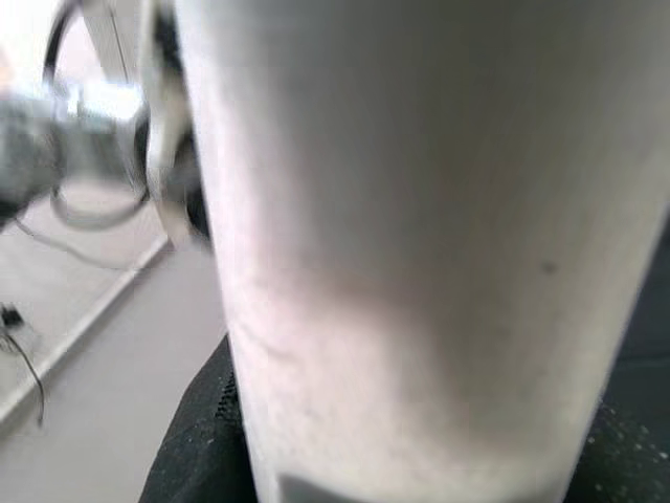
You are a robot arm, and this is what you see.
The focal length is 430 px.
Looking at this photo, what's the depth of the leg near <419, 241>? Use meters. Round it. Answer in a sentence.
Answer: In camera coordinates, the leg near <419, 241> has a depth of 0.05m.
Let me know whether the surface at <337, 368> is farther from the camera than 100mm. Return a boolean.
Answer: false
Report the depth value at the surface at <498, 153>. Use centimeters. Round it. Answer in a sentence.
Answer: Along the camera's viewing axis, the surface at <498, 153> is 5cm out.
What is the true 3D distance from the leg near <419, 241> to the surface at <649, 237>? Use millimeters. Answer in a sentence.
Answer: The real-world distance between the leg near <419, 241> and the surface at <649, 237> is approximately 34mm.
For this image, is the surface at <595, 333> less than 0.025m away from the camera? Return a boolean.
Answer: false
